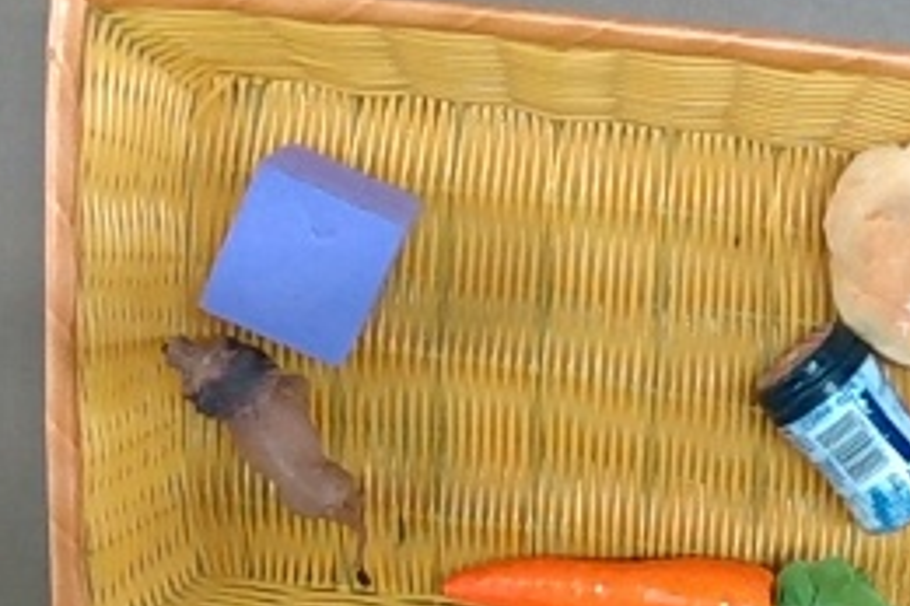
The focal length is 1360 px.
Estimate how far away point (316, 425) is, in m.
0.581
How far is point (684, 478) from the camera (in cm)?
58.3
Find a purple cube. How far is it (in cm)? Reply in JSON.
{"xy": [316, 239], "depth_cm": 50.9}
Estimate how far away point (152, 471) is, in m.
0.560
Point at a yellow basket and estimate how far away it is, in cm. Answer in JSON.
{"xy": [610, 264], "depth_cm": 57.0}
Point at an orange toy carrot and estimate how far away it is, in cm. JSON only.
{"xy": [680, 600], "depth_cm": 56.5}
